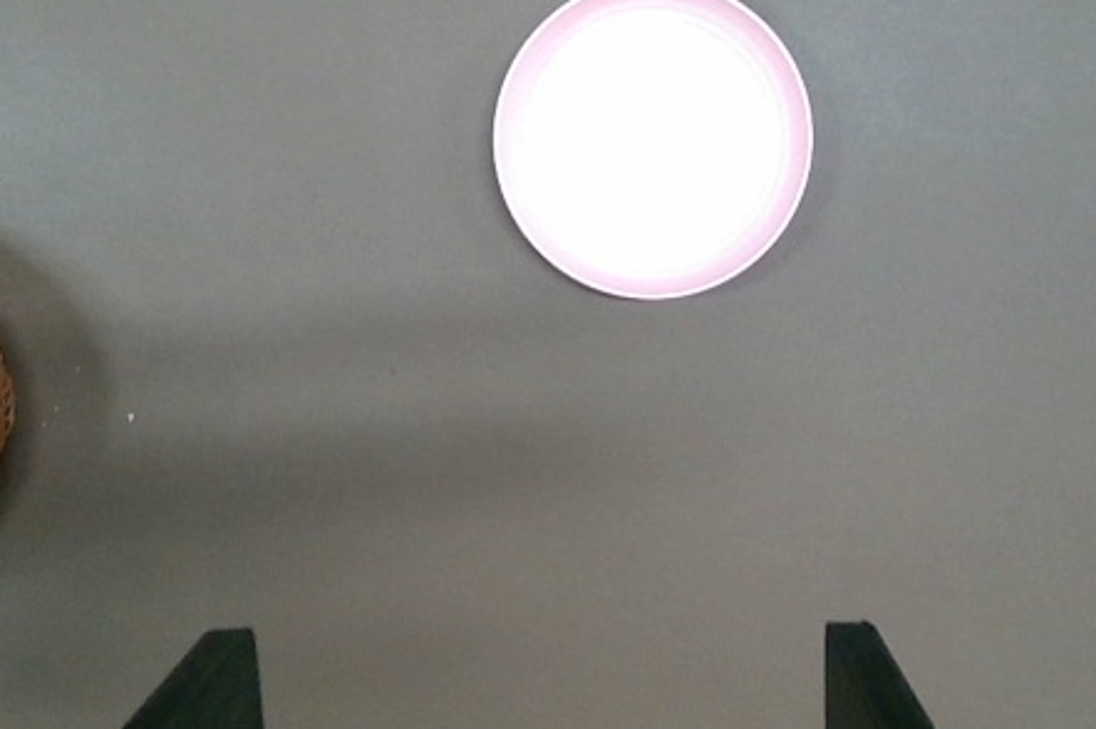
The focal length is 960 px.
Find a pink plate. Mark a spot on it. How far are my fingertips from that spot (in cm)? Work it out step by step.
Where the fingertips would meet: at (543, 640), depth ≈ 16.4 cm
Pink plate: at (653, 140), depth ≈ 59.9 cm
Forward = object depth - fingertip depth = 59.9 - 16.4 = 43.5 cm
Right of the fingertips ≈ 4.0 cm
Down from the fingertips ≈ -15.4 cm
Straight-line distance = sqrt(forward^2 + right^2 + down^2) = sqrt(43.5^2 + 4.0^2 + (-15.4)^2) = 46.3 cm
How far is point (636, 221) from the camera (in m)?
0.605
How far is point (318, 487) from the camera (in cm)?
64.2
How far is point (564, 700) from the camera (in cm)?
65.6
